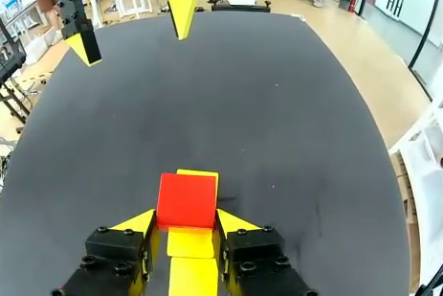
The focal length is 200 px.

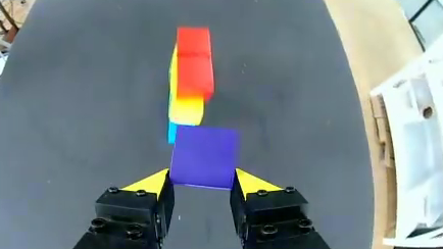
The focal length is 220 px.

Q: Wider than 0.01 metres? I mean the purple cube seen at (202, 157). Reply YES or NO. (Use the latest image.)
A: YES
